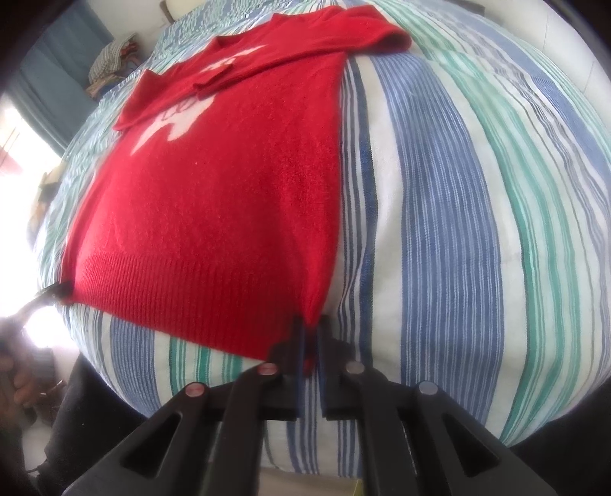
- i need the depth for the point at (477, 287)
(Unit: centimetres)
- 8.5 cm
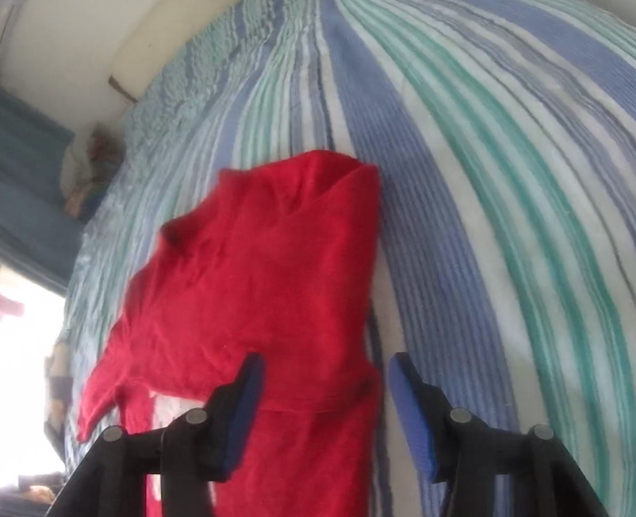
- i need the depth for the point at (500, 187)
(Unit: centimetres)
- 14.1 cm
